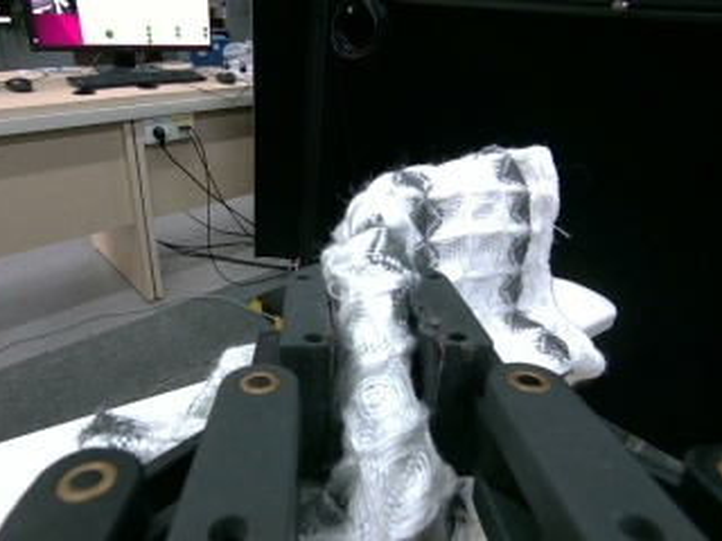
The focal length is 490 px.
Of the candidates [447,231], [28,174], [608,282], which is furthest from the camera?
[28,174]

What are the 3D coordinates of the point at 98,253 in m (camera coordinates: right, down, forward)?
(-1.129, -0.073, 2.008)

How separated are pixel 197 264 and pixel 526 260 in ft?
6.56

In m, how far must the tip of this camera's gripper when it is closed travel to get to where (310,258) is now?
1.58

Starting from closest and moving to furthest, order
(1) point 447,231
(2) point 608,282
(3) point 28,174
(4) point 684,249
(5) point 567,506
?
1. (5) point 567,506
2. (1) point 447,231
3. (4) point 684,249
4. (2) point 608,282
5. (3) point 28,174

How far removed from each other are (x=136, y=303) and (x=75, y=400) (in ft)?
1.61

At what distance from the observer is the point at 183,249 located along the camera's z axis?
2.06m

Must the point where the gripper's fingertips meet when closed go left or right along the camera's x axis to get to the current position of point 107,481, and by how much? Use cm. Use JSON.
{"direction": "left", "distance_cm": 3.1}

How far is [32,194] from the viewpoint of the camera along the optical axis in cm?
130.4

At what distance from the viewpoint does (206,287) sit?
6.084ft

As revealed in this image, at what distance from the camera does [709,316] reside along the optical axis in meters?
0.95

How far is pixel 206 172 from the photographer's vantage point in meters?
1.64

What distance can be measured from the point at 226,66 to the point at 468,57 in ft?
3.48

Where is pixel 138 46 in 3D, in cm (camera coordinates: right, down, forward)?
(-78.0, -78.9, 164.6)

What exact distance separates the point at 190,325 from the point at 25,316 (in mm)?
579

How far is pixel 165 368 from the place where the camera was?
4.774 ft

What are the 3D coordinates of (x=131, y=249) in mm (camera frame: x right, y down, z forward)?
(-834, -78, 1714)

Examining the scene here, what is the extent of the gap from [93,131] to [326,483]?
5.079ft

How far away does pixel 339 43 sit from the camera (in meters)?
1.29

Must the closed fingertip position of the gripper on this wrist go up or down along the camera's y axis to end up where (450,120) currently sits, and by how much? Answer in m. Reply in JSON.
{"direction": "up", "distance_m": 0.370}

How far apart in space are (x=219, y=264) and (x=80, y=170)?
2.398 feet

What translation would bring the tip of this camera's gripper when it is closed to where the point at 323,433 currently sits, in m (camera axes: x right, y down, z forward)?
(-0.008, 0.021, -0.032)

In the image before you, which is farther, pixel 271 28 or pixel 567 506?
pixel 271 28

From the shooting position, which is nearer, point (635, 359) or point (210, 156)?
point (635, 359)

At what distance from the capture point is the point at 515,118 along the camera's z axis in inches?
42.98

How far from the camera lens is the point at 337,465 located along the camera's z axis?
0.269 feet

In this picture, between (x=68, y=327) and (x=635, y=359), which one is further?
(x=68, y=327)
